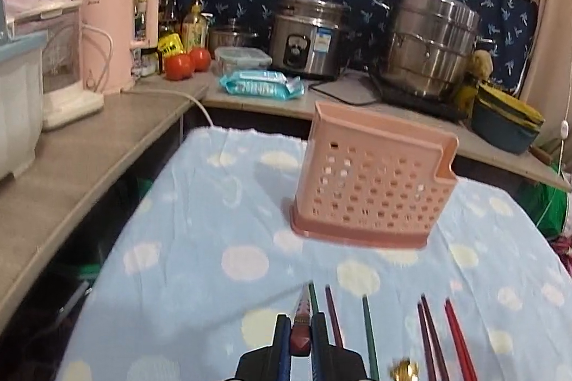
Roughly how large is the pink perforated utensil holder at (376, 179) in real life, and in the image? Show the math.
Actual size ≈ 16.2 cm
Edge pixels: (361, 246), (392, 117)
Apparent size = √((392 − 361)² + (246 − 117)²) = 133 px
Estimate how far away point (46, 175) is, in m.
0.335
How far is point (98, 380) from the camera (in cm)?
21.7
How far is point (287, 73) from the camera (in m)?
0.933
